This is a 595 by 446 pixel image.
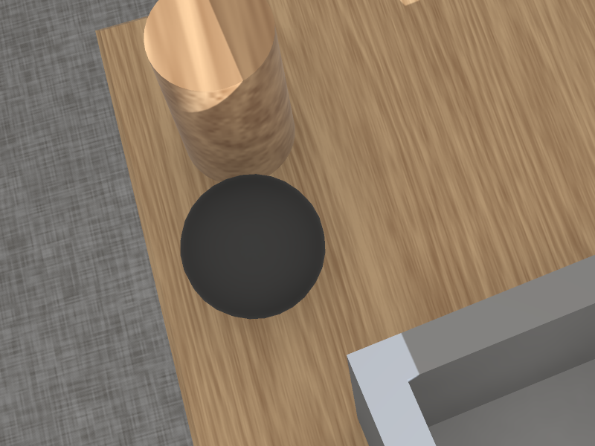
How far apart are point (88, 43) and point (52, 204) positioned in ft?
0.65

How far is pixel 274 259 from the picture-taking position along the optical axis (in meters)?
0.32

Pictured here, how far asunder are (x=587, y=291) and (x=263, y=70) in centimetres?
10.6

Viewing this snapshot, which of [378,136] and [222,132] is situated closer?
[222,132]

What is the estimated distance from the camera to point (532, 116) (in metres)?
0.37

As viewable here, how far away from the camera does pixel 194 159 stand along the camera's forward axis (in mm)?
369

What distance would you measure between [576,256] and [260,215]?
0.334 ft

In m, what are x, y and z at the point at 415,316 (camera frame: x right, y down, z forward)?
(0.036, 0.028, 0.353)

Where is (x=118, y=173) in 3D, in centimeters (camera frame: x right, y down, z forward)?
(-19.5, -5.4, 126.6)

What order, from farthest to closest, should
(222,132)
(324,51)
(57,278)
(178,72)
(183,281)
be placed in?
1. (57,278)
2. (324,51)
3. (183,281)
4. (222,132)
5. (178,72)

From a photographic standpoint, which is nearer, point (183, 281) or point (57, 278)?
point (183, 281)

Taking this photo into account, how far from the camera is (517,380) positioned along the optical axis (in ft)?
1.07

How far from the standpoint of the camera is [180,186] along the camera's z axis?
14.77 inches

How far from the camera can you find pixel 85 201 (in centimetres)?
125.7

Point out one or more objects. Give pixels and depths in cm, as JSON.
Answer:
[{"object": "ball", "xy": [252, 246], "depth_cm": 32.1}]

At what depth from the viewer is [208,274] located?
12.86 inches

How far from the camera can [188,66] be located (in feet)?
1.04

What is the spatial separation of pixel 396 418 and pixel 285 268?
0.07m
